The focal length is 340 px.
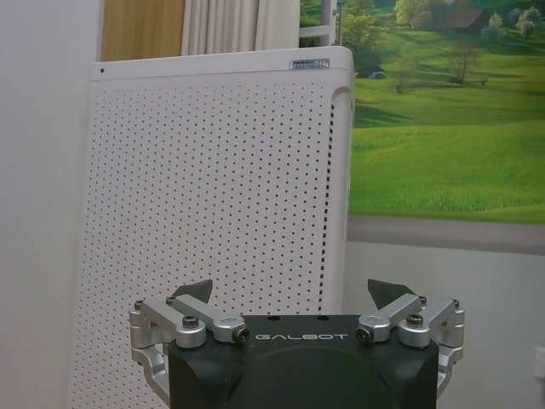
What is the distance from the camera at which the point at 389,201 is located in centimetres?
105.4

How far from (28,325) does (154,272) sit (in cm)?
41.1

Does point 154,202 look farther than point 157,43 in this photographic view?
No

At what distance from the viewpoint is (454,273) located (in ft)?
3.272

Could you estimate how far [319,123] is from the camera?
583mm

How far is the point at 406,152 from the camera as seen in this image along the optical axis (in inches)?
41.04

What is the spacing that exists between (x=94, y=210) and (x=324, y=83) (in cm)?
52.7

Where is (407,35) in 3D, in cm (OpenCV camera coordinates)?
(42.3, -55.3, 104.9)

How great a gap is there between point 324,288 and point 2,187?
2.714 feet

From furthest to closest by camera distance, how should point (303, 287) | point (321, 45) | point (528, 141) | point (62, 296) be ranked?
point (321, 45), point (528, 141), point (62, 296), point (303, 287)

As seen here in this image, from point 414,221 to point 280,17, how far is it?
75.1 cm

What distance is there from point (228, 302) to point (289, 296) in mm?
117

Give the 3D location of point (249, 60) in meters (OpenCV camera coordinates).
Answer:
(-0.045, -0.278, 0.622)

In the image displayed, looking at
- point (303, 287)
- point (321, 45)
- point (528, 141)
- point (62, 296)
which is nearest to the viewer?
point (303, 287)

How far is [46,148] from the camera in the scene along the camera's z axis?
791 millimetres

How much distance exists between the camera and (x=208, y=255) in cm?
62.7

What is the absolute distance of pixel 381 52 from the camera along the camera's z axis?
107.0 cm

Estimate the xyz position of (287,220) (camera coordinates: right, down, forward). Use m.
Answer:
(0.024, 0.018, 0.590)

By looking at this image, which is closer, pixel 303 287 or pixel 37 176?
pixel 303 287

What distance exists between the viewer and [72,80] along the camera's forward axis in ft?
2.538

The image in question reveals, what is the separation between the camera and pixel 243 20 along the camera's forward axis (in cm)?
103.0

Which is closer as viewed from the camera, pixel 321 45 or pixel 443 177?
pixel 443 177

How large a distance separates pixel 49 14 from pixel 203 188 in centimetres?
61.8
